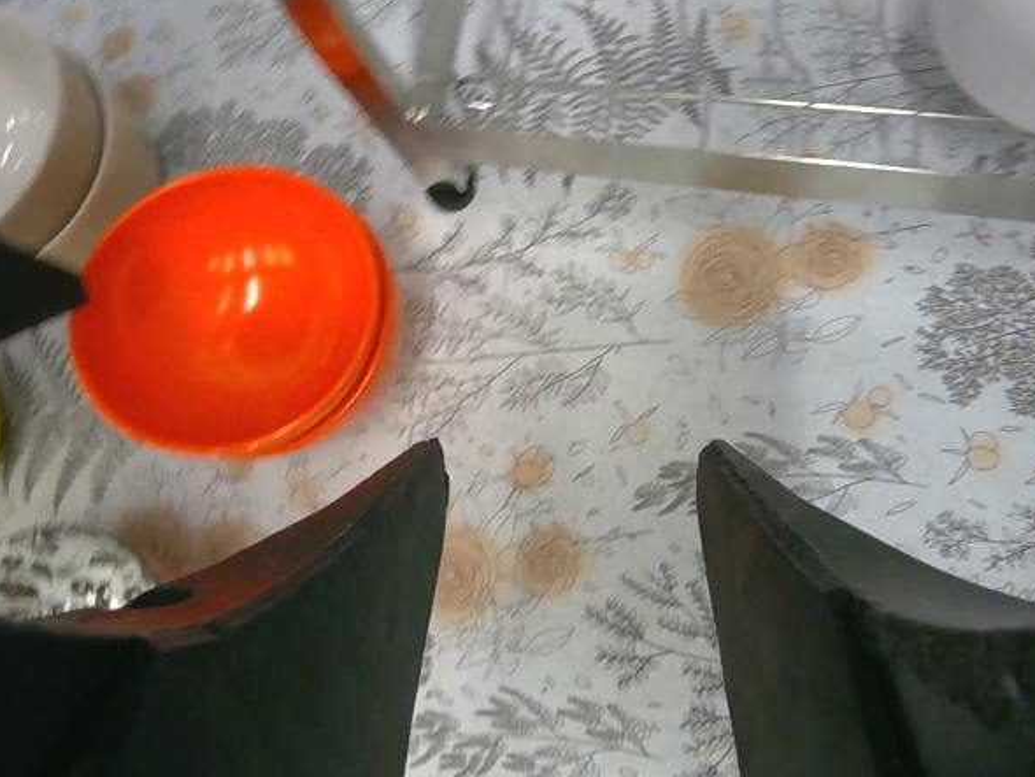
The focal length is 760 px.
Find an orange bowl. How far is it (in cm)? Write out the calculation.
Location: (228, 320)
Endpoints: (193, 453), (265, 169)
Span in pixels = √((265 - 193)² + (453 - 169)²) = 293 px
Physical span ≈ 11.0 cm
Depth = focal length · physical span / span in pixels = 760 · 11.0 / 293 = 28.5 cm
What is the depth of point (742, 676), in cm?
11.2
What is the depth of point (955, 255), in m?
0.31
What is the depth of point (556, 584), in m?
0.31
